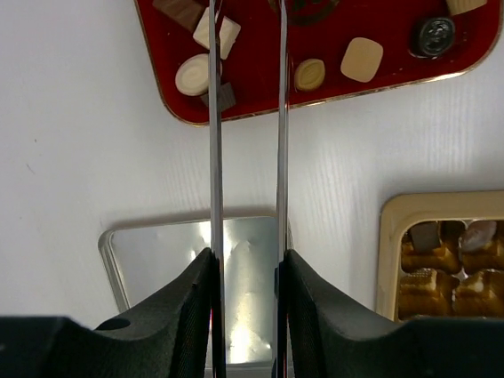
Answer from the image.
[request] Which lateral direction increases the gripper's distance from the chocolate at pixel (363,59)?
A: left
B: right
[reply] A
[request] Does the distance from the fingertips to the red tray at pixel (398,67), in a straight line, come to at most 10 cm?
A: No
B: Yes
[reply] A
